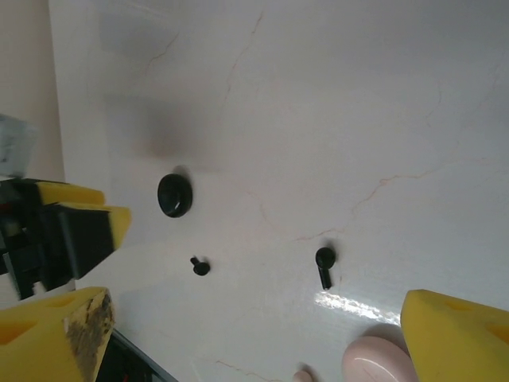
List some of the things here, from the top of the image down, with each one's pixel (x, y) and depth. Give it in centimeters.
1. black plastic knob: [174, 190]; 33.4 cm
2. black plastic knob: [325, 258]; 21.9 cm
3. black plastic knob: [200, 268]; 32.9 cm
4. pink round object: [367, 359]; 19.3 cm

